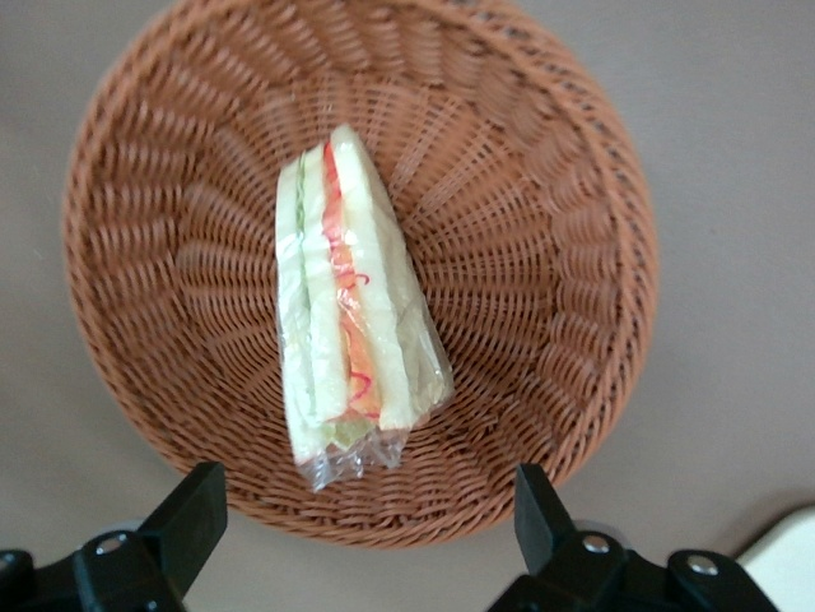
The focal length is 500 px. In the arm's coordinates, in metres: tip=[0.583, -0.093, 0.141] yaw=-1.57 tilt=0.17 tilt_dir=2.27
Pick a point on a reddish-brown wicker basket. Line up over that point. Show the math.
Reddish-brown wicker basket: pixel (548, 255)
Spot straight below the gripper: (383, 444)
Gap right in the image ≈ 0.071 m
Gap up in the image ≈ 0.052 m
Image right, in the arm's axes = (cos(yaw), sin(yaw)) = (cos(-1.57), sin(-1.57)) = (0.001, -1.000)
Image up, in the arm's axes = (-sin(yaw), cos(yaw)) = (1.000, 0.001)
Move = gap right × image right + gap up × image up = 0.071 × (0.001, -1.000) + 0.052 × (1.000, 0.001) = (0.052, -0.071) m
Goal = tip + move = (0.583, -0.093) + (0.052, -0.071) = (0.635, -0.164) m
Distance to move = √(0.052² + (-0.071)²) = 0.088 m
Already lined up (within 0.02 m)? 0.088 ≥ 0.02, so no
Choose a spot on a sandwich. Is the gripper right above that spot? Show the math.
Sandwich: pixel (341, 307)
Spot straight below the gripper: (383, 444)
Gap right in the image ≈ -0.020 m
Gap up in the image ≈ 0.044 m
Image right, in the arm's axes = (cos(yaw), sin(yaw)) = (cos(-1.57), sin(-1.57)) = (0.001, -1.000)
Image up, in the arm's axes = (-sin(yaw), cos(yaw)) = (1.000, 0.001)
Move = gap right × image right + gap up × image up = -0.020 × (0.001, -1.000) + 0.044 × (1.000, 0.001) = (0.044, 0.020) m
Goal = tip + move = (0.583, -0.093) + (0.044, 0.020) = (0.627, -0.073) m
Distance to move = √(0.044² + 0.020²) = 0.048 m
Lined up (within 0.02 m)? 0.048 ≥ 0.02, so no
